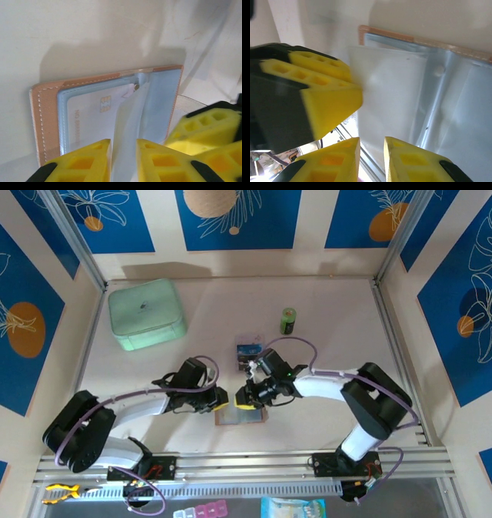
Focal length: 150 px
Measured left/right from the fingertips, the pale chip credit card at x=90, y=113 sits 2 centimeters left.
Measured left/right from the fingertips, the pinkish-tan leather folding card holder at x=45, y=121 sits 5 centimeters left.
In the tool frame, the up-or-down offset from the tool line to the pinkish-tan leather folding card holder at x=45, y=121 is 2 centimeters up.
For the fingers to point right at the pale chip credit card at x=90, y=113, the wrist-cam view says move up.
